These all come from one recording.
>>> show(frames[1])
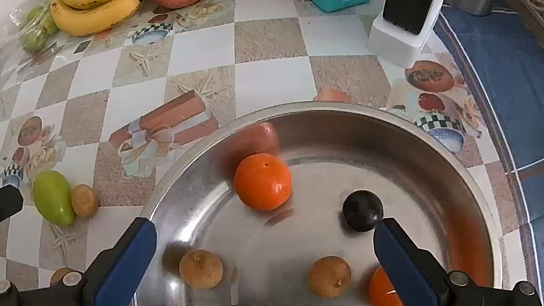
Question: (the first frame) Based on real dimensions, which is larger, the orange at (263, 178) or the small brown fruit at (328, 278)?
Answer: the orange

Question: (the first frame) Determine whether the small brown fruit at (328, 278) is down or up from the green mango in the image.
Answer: down

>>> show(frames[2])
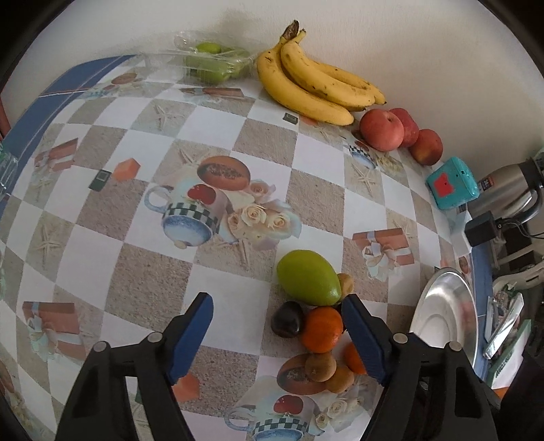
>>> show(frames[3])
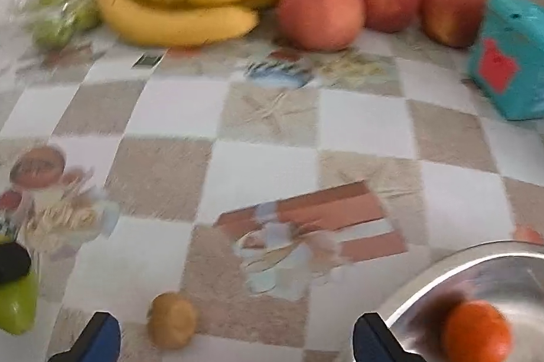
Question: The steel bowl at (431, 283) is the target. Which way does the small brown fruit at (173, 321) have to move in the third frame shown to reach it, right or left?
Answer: right

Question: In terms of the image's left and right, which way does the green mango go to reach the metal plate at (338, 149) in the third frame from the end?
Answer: right

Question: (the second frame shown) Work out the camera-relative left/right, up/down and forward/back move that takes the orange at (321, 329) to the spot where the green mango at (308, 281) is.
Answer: left 1.0 cm / up 3.4 cm / forward 1.0 cm

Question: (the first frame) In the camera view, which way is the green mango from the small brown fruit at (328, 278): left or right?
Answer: left

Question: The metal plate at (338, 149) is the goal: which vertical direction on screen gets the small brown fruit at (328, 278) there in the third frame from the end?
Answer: up

